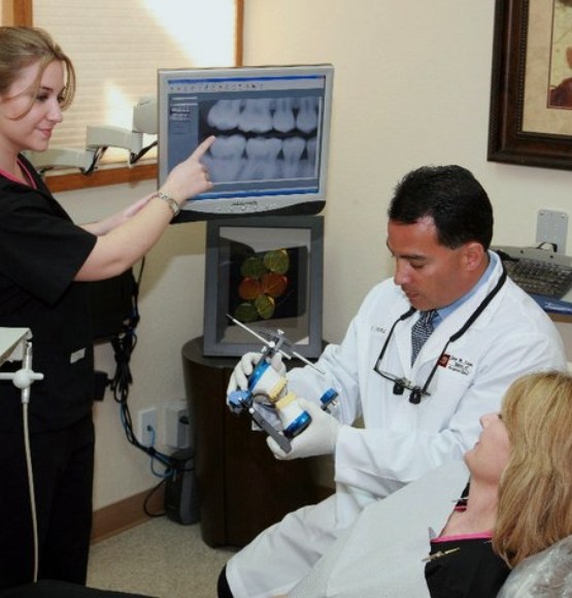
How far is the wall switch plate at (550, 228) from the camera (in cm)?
303.1
